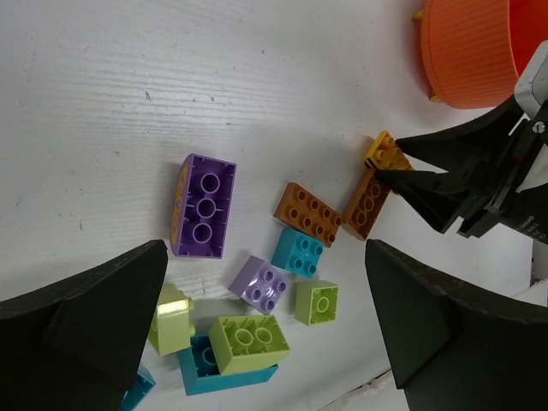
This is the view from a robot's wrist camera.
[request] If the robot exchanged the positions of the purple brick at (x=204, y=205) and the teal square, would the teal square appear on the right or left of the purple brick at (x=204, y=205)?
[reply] left
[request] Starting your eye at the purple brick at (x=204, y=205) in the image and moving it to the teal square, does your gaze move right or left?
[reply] right
